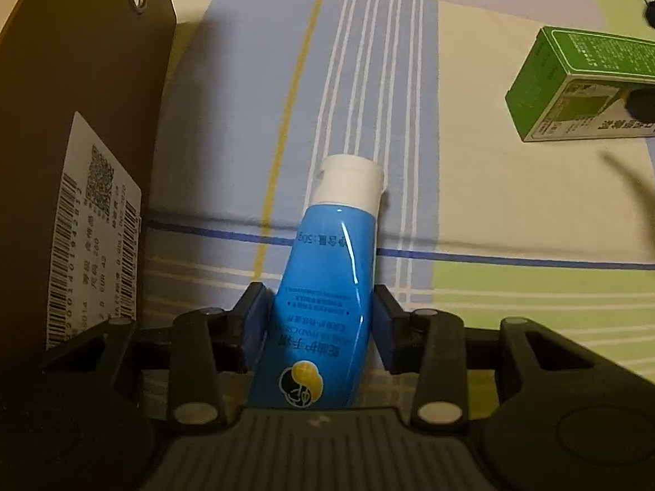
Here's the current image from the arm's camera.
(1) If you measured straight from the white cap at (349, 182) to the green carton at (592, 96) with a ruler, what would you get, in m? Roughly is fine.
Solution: ~0.13 meters
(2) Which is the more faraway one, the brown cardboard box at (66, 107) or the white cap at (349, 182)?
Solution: The white cap
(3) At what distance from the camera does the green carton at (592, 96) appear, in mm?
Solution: ~165 millimeters
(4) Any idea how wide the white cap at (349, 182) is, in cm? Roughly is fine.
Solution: ~3 centimeters
